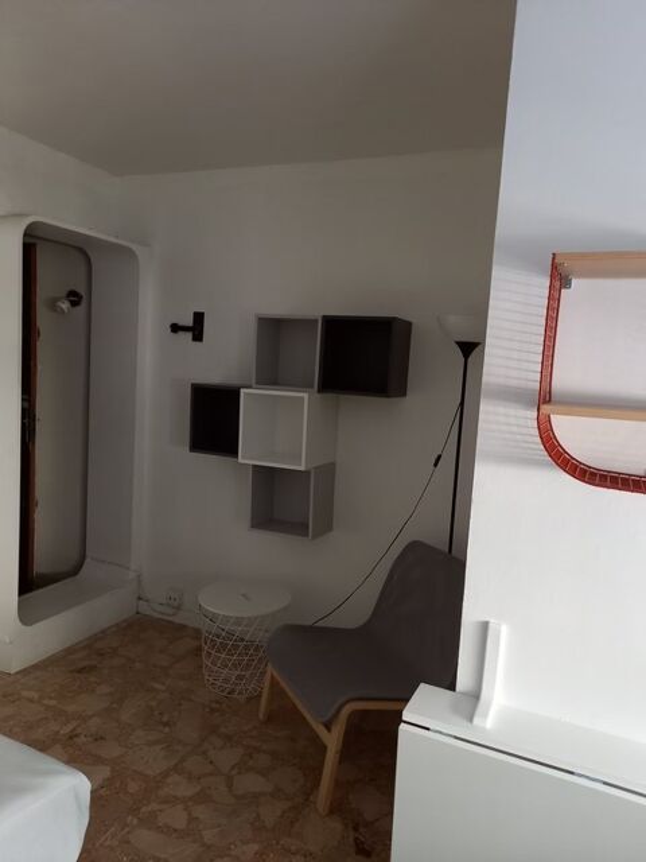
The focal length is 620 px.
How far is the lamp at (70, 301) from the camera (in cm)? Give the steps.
Endpoints: (56, 311), (82, 293)
Physical size ≈ 19.5 cm
Size in the image = sqrt((82 - 56)^2 + (311 - 293)^2) = 32 px
Depth = focal length * physical size / size in the image = 620 * 19.5 / 32 = 377.8 cm
